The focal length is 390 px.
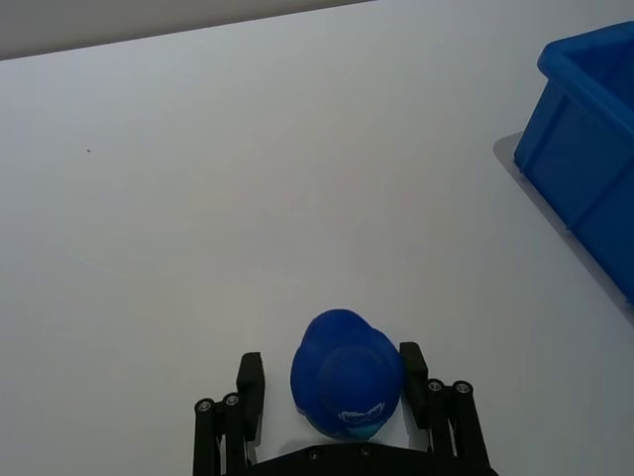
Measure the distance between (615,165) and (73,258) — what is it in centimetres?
28.4

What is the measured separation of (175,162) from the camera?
0.261 meters

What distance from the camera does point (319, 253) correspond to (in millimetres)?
220

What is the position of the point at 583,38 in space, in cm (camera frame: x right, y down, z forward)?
(13.8, -10.1, 20.2)

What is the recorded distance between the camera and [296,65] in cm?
32.1

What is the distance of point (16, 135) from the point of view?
278 millimetres

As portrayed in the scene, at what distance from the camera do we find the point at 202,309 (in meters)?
0.201

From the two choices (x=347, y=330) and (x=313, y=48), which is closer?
(x=347, y=330)

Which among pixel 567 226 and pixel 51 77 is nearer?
pixel 567 226

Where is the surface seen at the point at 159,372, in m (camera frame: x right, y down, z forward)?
(-0.075, 0.066, 0.184)

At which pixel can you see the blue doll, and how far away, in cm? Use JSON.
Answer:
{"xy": [347, 387], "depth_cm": 13.9}

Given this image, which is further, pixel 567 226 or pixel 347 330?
pixel 567 226

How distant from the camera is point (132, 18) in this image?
0.342 m

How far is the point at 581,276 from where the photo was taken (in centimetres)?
20.8

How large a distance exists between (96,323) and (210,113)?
0.544 feet

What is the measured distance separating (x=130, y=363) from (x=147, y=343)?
0.45 inches

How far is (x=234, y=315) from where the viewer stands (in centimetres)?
20.0

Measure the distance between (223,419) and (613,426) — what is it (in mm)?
166
